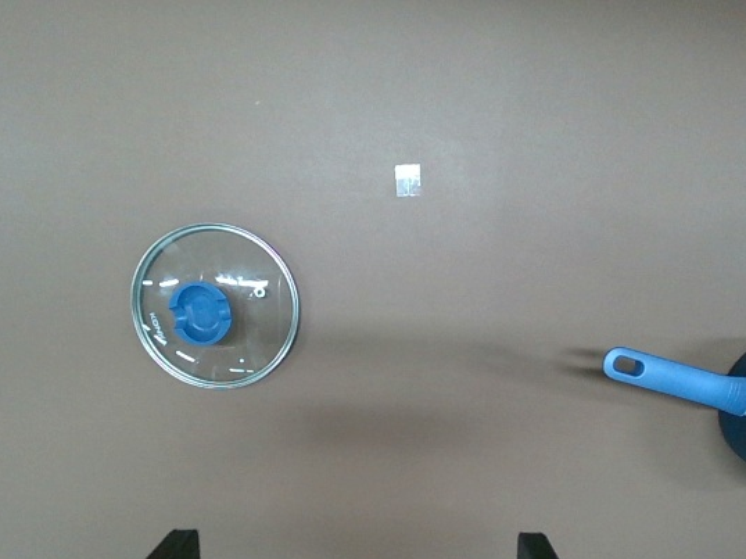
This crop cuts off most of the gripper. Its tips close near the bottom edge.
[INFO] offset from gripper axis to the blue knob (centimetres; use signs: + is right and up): (-17.7, 6.4)
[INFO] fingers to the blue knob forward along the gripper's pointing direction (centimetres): 35.3
